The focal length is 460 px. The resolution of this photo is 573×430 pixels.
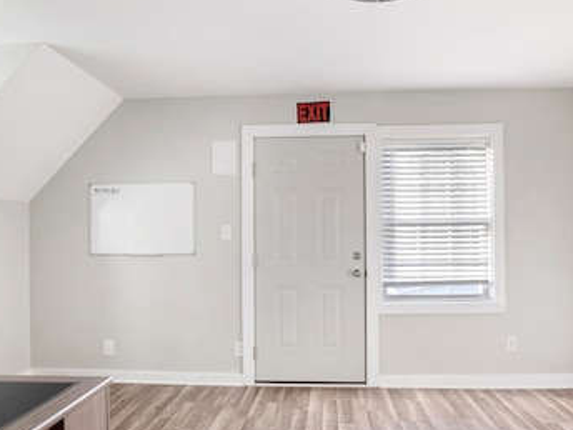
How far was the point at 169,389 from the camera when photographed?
379 cm

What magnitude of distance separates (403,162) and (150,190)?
7.06 ft

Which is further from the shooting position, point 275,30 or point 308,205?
point 308,205

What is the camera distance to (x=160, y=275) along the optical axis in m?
3.98

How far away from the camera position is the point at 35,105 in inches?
133

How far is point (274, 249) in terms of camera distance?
3.87m

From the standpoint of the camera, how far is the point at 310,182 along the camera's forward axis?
12.7 feet

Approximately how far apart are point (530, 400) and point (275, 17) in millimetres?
3193

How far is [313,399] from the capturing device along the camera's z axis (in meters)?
3.48

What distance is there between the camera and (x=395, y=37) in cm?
282

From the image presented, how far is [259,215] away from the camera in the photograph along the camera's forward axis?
3.91m

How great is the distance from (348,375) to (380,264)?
37.5 inches

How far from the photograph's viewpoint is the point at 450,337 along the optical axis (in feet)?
12.1

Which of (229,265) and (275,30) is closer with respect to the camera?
(275,30)

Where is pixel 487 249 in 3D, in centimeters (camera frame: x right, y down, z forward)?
(167, 29, 377)

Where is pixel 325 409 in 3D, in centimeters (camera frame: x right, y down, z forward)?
(29, 140, 328)

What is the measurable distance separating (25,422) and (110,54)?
8.61 ft

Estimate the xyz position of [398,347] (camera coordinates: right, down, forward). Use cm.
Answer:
(93, 109, 373)

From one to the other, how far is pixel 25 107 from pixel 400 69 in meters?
2.61

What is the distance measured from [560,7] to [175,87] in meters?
2.68
